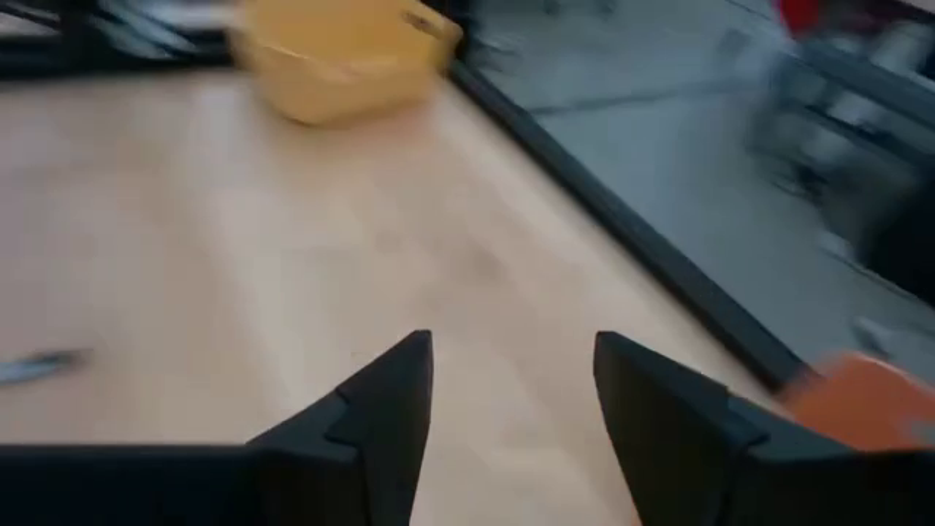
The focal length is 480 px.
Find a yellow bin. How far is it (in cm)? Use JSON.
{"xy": [377, 67], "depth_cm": 46.6}
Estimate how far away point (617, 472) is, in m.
0.278
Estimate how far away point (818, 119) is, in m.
2.408
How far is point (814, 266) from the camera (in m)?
1.896
